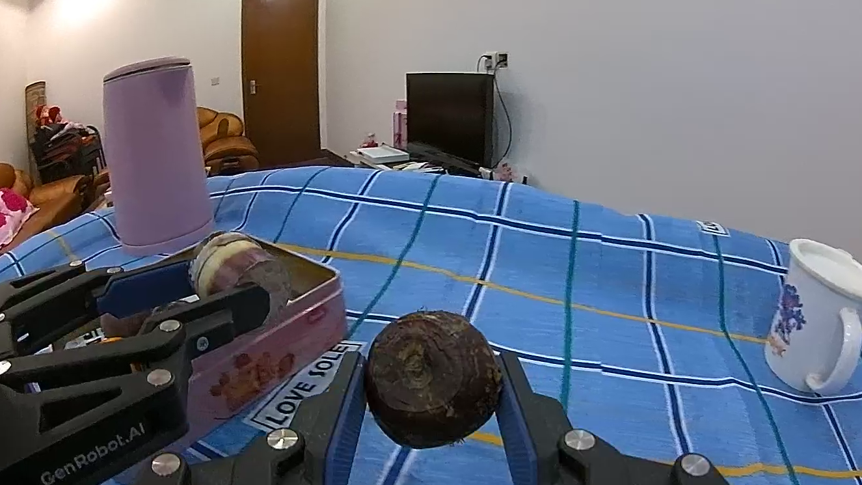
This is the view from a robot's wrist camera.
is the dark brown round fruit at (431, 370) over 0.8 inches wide yes
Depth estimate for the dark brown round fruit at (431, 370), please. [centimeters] about 10.4 centimeters
